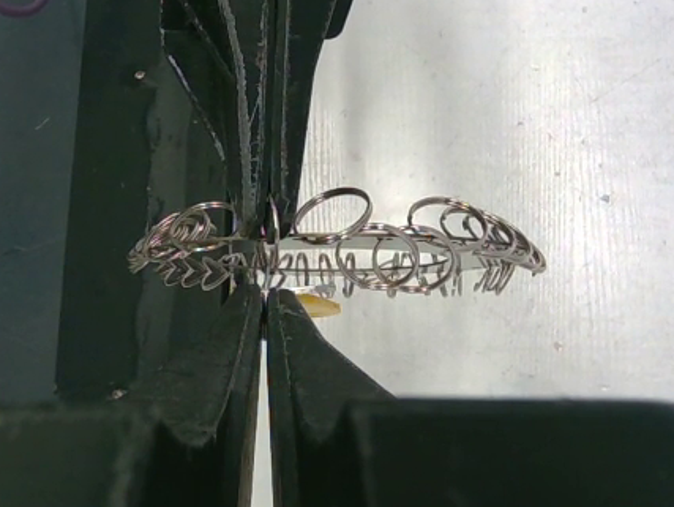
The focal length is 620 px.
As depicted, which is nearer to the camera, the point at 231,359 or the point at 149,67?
the point at 231,359

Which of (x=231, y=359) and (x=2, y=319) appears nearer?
(x=231, y=359)

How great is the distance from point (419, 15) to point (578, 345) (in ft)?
0.782

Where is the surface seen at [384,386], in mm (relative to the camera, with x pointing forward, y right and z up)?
(408, 29, -85)

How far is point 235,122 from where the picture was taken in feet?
0.518

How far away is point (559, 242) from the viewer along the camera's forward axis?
1.294 ft

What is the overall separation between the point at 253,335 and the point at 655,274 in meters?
0.334

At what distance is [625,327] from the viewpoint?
38.2 centimetres

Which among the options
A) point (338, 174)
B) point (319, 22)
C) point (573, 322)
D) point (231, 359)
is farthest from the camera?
point (338, 174)

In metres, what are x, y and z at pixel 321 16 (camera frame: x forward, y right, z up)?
(0.146, -0.004, 0.057)

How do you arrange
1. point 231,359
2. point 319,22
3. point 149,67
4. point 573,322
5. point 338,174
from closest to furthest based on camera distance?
point 231,359
point 319,22
point 573,322
point 338,174
point 149,67

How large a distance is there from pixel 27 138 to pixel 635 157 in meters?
0.446

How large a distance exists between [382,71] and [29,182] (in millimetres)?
294

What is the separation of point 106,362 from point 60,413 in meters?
0.451

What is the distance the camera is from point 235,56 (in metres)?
0.145

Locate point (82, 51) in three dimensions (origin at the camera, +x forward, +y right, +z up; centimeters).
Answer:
(48.1, -20.7, 16.5)

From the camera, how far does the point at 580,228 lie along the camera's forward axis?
1.289 ft

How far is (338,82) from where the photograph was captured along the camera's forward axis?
43.5cm

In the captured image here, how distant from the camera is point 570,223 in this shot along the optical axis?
394mm

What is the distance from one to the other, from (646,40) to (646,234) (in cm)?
12.1

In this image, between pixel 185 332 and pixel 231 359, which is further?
pixel 185 332

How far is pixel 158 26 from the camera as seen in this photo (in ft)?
1.527

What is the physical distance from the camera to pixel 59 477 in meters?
0.030
